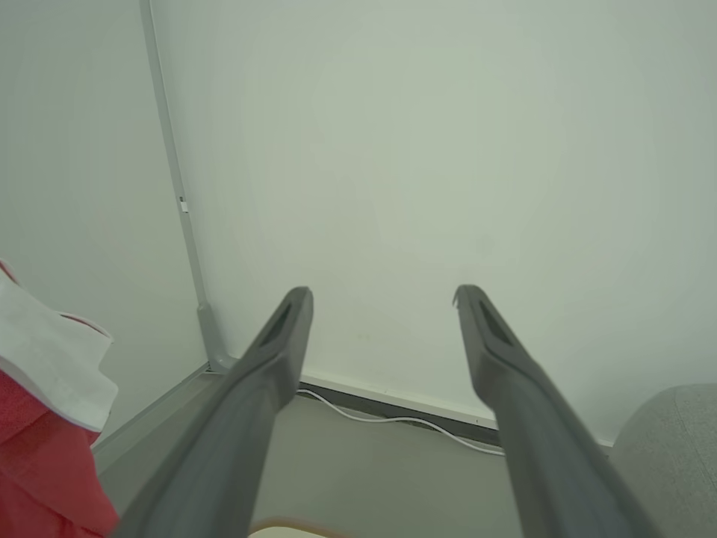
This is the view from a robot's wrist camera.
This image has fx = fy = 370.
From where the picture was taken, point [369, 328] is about 70.7cm away.
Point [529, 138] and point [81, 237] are 68.9cm apart.
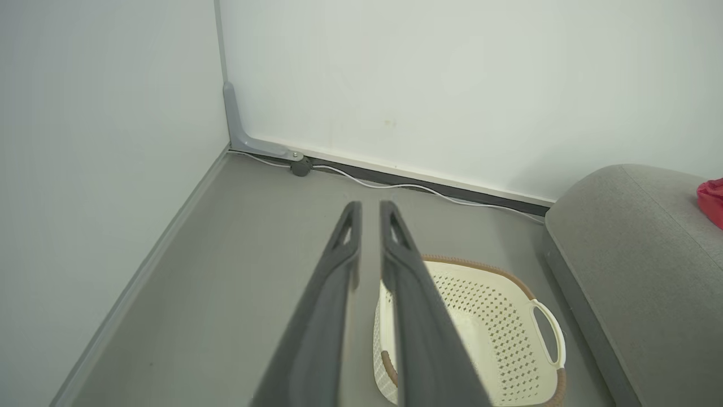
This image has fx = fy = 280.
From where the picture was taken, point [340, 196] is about 69.7cm away.
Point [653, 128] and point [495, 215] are 41.1cm apart.
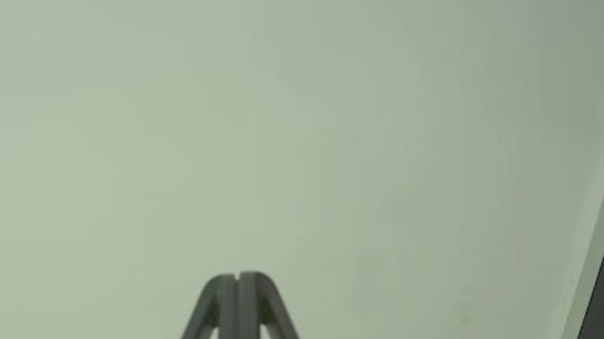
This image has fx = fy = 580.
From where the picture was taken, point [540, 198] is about 65.8cm away.
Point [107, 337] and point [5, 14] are 37.1cm apart.
